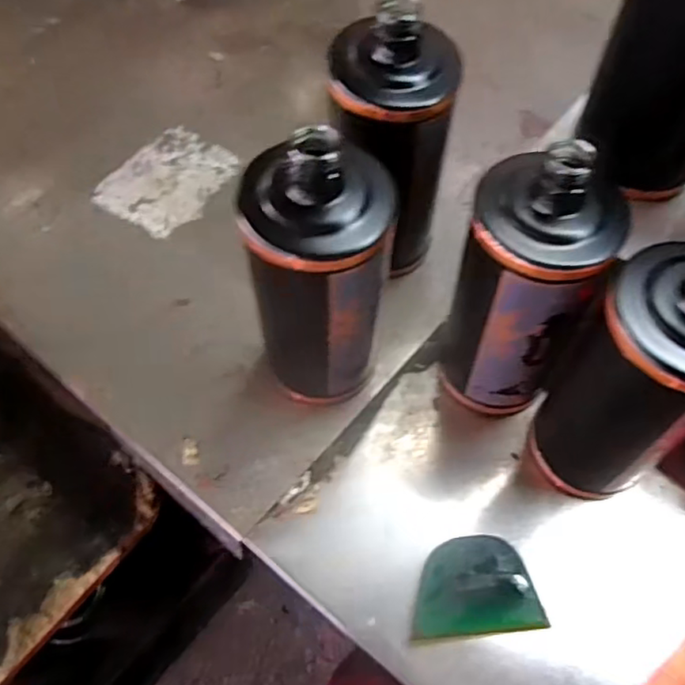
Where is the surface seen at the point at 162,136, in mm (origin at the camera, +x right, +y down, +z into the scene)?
(-152, -176, 557)

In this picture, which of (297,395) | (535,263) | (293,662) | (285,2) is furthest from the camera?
(293,662)

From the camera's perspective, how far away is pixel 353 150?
31.5 centimetres

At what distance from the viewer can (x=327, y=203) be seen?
308 millimetres

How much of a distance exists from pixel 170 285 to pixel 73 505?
0.619ft

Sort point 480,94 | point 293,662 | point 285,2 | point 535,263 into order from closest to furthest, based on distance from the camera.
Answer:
1. point 535,263
2. point 480,94
3. point 285,2
4. point 293,662

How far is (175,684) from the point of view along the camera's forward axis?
2.952 feet

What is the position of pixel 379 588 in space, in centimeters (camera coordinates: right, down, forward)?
(2.5, 15.3, 37.1)

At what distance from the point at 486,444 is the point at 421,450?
45mm

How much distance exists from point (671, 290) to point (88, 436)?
1.455 ft

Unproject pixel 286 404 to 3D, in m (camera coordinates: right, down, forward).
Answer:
(-0.036, 0.045, 0.436)

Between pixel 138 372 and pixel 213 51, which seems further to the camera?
pixel 213 51

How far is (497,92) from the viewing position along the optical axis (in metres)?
0.571

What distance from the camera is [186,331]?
46.5cm

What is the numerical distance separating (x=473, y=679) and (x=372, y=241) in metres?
0.256

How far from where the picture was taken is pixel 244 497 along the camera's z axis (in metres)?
0.400

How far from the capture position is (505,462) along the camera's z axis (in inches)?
16.08

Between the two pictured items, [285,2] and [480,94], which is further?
[285,2]

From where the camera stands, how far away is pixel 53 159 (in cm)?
53.5

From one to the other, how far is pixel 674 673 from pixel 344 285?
226mm

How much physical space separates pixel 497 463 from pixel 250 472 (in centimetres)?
16.6

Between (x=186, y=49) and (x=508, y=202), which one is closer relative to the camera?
(x=508, y=202)

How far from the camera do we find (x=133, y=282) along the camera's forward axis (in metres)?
0.483
